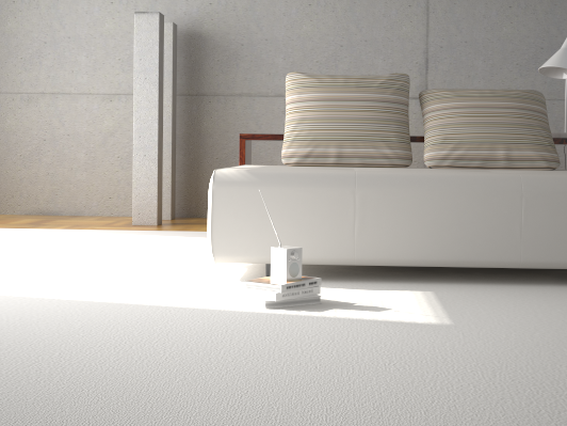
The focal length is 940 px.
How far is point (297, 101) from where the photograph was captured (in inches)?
229

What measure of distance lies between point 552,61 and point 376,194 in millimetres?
2260

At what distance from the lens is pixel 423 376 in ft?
8.58

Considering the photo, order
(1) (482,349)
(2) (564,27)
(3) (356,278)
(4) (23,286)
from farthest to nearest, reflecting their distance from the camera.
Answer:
(2) (564,27)
(3) (356,278)
(4) (23,286)
(1) (482,349)

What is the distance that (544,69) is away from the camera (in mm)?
6127

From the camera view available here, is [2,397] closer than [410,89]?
Yes

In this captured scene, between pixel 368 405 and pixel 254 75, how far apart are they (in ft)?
20.6

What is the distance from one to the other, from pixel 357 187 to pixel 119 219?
4.18 m

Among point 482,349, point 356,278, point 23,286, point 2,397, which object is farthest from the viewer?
point 356,278

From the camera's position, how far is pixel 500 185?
4.34 metres

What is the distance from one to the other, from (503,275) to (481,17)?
13.3ft

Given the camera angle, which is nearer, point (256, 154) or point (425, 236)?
point (425, 236)

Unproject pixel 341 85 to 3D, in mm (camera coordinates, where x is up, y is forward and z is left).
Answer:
(790, 5823, -362)

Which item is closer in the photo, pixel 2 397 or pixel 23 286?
pixel 2 397

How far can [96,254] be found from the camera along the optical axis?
5.48 meters

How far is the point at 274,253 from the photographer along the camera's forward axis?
3.80 m

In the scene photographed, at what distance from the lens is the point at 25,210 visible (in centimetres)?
856

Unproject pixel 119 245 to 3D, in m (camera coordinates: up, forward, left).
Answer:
(-0.20, 6.03, 1.04)

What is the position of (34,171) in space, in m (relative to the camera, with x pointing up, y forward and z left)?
(0.38, 8.53, 2.23)

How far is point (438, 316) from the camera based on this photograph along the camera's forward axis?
11.7 feet

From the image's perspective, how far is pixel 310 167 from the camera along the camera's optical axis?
216 inches

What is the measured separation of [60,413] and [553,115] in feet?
22.2

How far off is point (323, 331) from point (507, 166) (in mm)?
2611
